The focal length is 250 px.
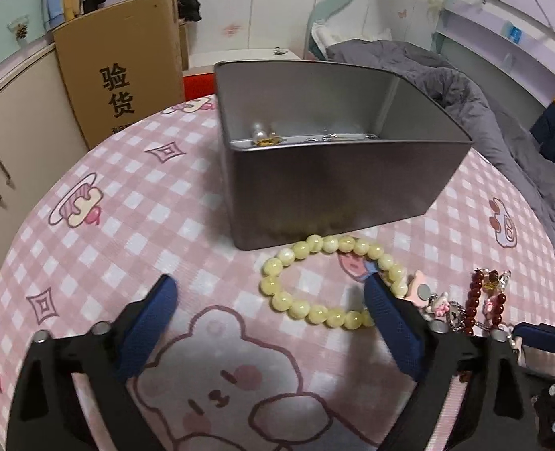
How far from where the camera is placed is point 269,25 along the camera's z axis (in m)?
1.152

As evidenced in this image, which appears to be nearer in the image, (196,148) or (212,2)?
(196,148)

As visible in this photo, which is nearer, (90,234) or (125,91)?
(90,234)

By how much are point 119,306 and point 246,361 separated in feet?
0.230

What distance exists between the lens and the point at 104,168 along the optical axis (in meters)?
0.157

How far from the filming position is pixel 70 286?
10.3 centimetres

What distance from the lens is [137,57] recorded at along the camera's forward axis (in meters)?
0.594

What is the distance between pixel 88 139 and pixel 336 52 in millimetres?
1289

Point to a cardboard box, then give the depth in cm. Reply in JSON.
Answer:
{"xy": [117, 80], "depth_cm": 63.1}

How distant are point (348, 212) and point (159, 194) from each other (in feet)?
0.383

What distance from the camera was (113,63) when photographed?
1.870ft

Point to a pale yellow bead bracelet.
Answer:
(301, 249)

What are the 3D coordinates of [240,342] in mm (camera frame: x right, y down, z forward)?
(-17, 54, 105)

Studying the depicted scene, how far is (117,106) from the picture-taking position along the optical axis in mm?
711

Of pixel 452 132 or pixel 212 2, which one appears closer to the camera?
pixel 452 132

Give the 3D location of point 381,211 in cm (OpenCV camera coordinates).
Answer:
(6.1, -0.8, 13.7)

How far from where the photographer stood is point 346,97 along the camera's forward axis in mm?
169

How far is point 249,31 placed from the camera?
115.7 cm

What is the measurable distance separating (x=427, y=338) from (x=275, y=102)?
0.165m

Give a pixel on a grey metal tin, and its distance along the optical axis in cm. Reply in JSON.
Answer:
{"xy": [334, 186], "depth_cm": 10.5}
